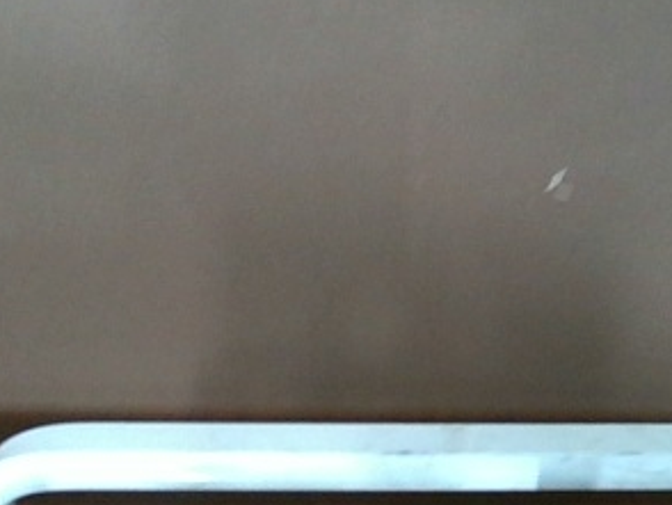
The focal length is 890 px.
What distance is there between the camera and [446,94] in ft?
0.947

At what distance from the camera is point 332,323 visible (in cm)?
30.9

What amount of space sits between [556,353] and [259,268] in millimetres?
110

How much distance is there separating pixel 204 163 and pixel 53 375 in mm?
94

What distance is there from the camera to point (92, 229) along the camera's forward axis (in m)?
0.296

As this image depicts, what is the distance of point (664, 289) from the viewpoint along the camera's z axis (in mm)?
310

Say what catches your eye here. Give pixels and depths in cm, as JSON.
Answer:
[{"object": "white handle", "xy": [414, 455], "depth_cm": 15.2}]

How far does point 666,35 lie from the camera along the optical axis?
0.938ft

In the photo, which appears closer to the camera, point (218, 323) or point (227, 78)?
point (227, 78)

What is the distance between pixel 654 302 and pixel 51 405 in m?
0.217

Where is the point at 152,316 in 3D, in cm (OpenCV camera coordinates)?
(-6.4, 2.2, 30.6)

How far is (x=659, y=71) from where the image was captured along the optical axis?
289 millimetres

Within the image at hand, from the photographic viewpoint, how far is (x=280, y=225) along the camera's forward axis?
29.9 cm

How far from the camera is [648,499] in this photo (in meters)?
0.208

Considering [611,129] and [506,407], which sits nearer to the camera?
[611,129]

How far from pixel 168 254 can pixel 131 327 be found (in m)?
0.030

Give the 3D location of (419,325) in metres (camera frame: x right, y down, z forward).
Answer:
(0.029, 0.026, 0.310)

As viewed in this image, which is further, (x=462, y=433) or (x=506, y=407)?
(x=506, y=407)
